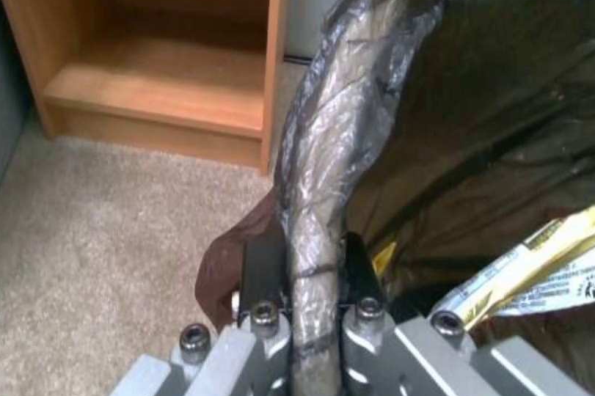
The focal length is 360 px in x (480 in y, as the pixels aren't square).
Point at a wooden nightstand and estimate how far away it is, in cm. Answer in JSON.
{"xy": [164, 58], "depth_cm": 66.7}
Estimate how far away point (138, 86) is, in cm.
61.4
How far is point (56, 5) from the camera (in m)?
0.578
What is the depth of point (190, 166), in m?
0.610
